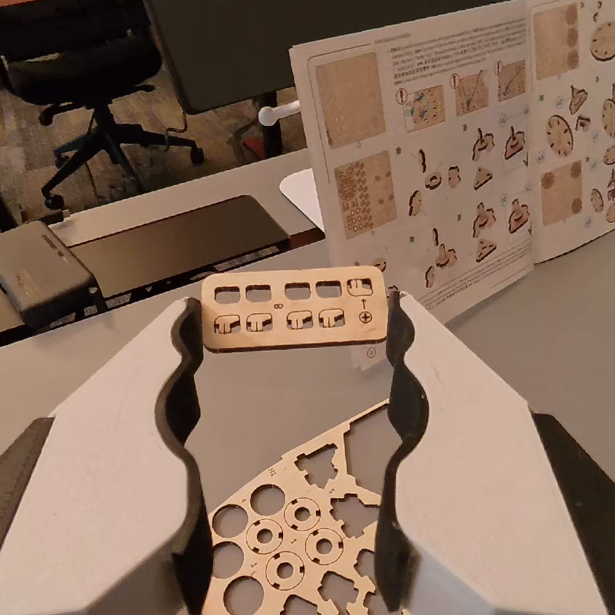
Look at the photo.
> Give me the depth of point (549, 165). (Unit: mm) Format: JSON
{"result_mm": 374}
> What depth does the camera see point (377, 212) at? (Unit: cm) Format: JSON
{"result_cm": 29.2}
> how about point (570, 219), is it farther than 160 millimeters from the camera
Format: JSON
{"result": true}
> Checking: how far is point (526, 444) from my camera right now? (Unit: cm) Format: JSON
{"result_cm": 8.6}
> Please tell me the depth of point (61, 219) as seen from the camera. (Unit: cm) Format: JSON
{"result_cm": 49.6}
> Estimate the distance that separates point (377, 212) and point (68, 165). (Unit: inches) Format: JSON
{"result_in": 82.1}
